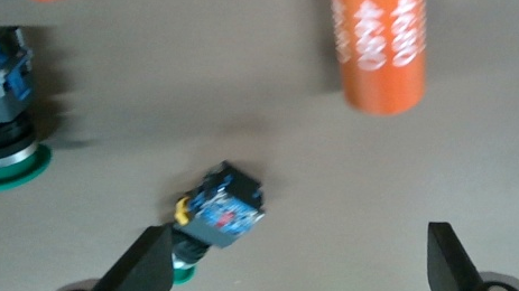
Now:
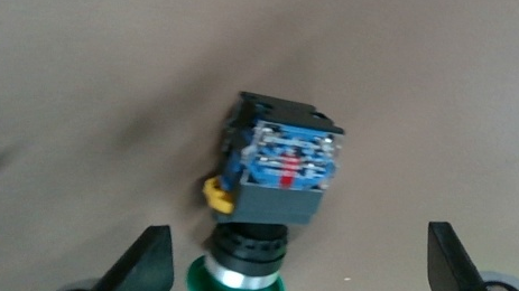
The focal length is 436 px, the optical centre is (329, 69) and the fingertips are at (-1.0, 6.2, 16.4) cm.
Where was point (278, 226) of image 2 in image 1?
[205, 243]
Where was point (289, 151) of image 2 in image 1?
[227, 212]
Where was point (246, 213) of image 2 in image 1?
[191, 229]
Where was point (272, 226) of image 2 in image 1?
[202, 241]
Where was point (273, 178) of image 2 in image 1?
[212, 221]
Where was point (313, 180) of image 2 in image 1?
[234, 230]
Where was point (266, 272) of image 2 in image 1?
[188, 262]
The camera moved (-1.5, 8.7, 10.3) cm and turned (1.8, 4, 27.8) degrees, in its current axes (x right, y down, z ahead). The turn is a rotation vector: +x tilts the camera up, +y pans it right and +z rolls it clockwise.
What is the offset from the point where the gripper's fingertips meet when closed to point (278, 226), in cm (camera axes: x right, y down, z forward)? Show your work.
In image 1: (205, 243)
Lens distortion: small
Corrected for the turn = (205, 243) rotated by (-1.8, -4, -27.8) degrees = (273, 308)
Disparity in y = 308 - 226 = 82 px
Pixels from centre = 308 - 69 = 239 px
Depth = (focal length * move down - pixels from centre * move ahead) / disparity = (436 * 8.7 - 239 * 10.3) / 82 = (3793.2 - 2461.7) / 82 = 1331.5 / 82 = 16.2 cm
Right of the camera = (x - centre x) * depth / focal length = (278 - 329) * 16.2 / 436 = -1.9 cm
Down from the camera = (y - centre y) * depth / focal length = (226 - 69) * 16.2 / 436 = 5.8 cm
From the fingertips = (right, down, depth) - fingertips = (-1.9, 5.8, 16.2) - (-1.0, 6.2, 16.4) = (-0.9, -0.4, -0.2) cm
Would closing now pinch that exact spot? yes
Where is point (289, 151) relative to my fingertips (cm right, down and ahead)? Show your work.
In image 1: (227, 212)
Lens distortion: small
Corrected for the turn = (227, 212) rotated by (-1.8, -4, -27.8) degrees = (279, 268)
Disparity in y = 268 - 151 = 117 px
Pixels from centre = 268 - 69 = 199 px
Depth = (focal length * move down - pixels from centre * move ahead) / disparity = (436 * 8.7 - 199 * 10.3) / 117 = (3793.2 - 2049.7) / 117 = 1743.5 / 117 = 14.9 cm
Right of the camera = (x - centre x) * depth / focal length = (289 - 329) * 14.9 / 436 = -1.4 cm
Down from the camera = (y - centre y) * depth / focal length = (151 - 69) * 14.9 / 436 = 2.8 cm
From the fingertips = (right, down, depth) - fingertips = (-1.4, 2.8, 14.9) - (-1.0, 6.2, 16.4) = (-0.4, -3.4, -1.5) cm
Would closing now pinch that exact spot? no
